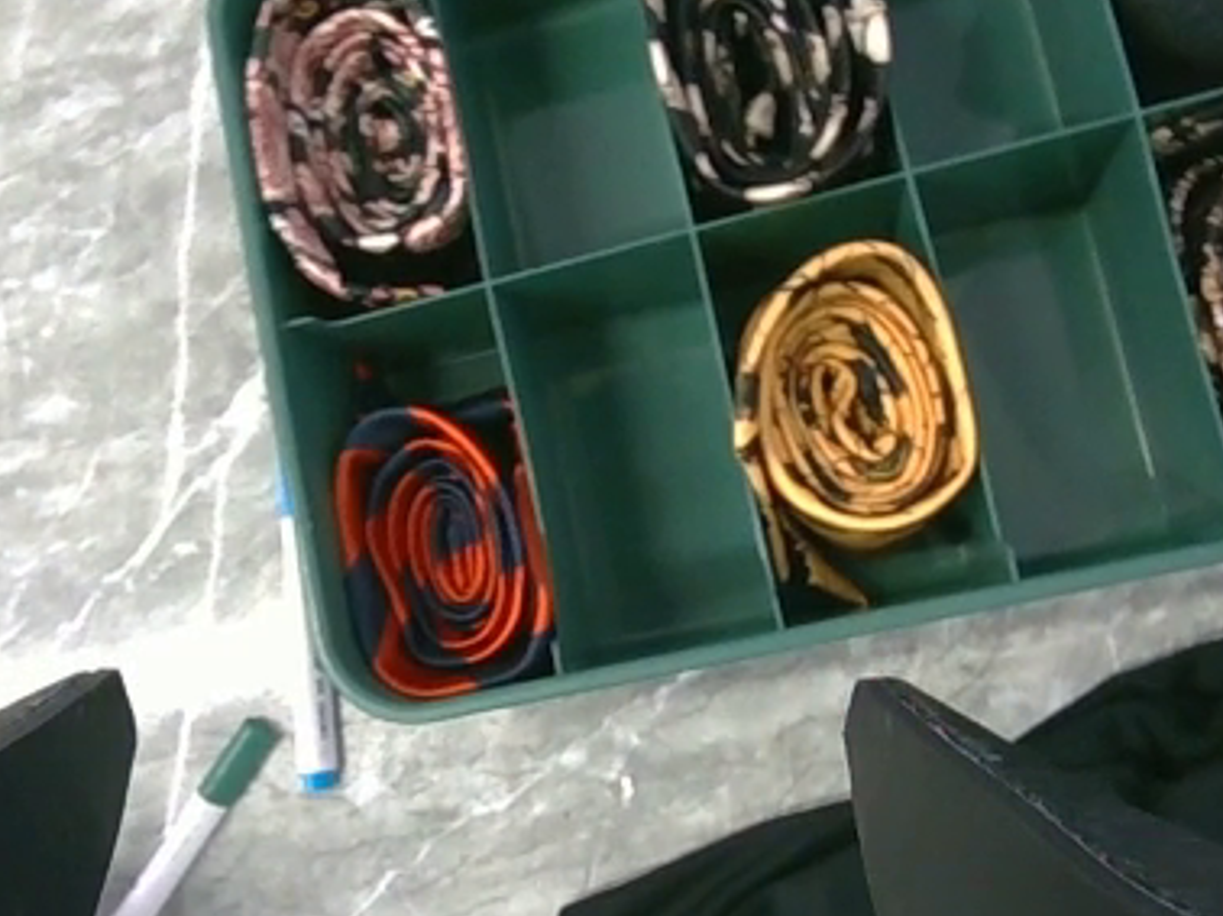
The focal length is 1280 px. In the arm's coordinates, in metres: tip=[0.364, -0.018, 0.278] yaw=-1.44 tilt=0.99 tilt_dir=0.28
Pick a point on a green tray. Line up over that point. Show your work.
Green tray: at (632, 474)
Where the gripper would land: (711, 686)
Error right in the picture ≈ -0.024 m
Error up in the picture ≈ 0.068 m
Picture right, in the arm's axes = (cos(yaw), sin(yaw)) = (cos(-1.44), sin(-1.44)) = (0.130, -0.991)
Picture up, in the arm's axes = (-sin(yaw), cos(yaw)) = (0.991, 0.130)
Move = error right * picture right + error up * picture up = -0.024 * (0.130, -0.991) + 0.068 * (0.991, 0.130) = (0.064, 0.033) m
Target = tip + move = (0.364, -0.018) + (0.064, 0.033) = (0.428, 0.015) m
Length of the move = sqrt(0.064^2 + 0.033^2) = 0.072 m
Lined up before the move (within 0.02 m)? 0.072 >= 0.02, so no
